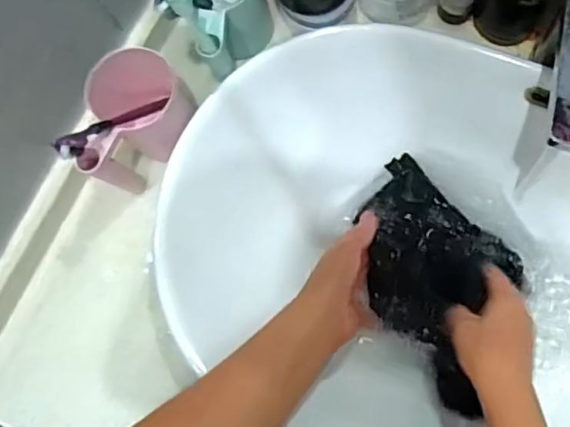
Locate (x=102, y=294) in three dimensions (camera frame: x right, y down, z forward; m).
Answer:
(-0.166, 0.075, 0.581)

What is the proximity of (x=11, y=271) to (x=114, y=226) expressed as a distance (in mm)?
96

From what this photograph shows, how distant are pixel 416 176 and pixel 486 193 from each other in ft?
0.25

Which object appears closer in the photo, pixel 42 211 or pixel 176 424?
pixel 176 424

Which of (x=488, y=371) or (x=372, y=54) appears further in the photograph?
(x=372, y=54)

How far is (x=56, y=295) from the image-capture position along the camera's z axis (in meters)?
0.59

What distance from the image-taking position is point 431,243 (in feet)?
1.95

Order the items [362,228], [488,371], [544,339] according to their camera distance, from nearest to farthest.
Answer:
[488,371], [362,228], [544,339]

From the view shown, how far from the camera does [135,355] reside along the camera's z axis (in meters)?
0.57

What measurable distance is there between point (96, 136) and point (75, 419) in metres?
0.26

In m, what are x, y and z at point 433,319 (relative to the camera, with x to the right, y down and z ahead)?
(0.149, 0.106, 0.574)

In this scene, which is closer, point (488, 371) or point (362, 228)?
point (488, 371)

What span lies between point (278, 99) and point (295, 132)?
0.128 ft

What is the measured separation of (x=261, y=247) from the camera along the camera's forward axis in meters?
0.60

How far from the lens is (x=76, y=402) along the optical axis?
0.57 m

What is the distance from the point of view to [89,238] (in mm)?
590

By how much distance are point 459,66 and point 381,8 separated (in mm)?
99

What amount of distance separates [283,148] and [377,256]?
145 millimetres

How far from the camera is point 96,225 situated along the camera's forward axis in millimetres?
591

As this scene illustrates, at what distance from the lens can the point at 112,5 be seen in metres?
0.56

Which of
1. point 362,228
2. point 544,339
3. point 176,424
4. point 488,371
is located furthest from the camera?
point 544,339

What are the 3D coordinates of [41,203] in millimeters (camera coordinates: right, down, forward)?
(-221, -10, 581)

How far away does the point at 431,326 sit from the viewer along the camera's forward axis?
0.57 m
